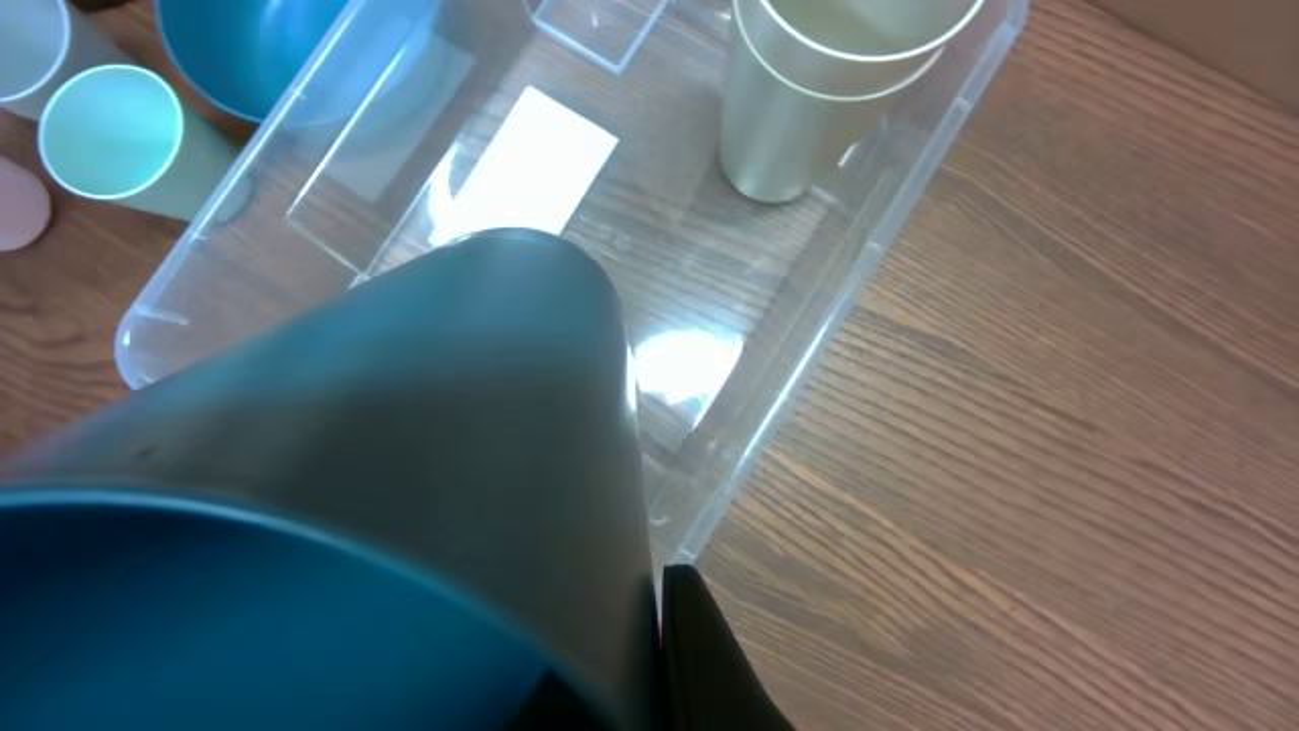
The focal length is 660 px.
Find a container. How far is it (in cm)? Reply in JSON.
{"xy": [534, 120], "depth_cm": 43.8}
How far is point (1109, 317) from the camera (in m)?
0.426
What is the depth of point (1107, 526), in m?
0.415
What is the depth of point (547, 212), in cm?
43.4
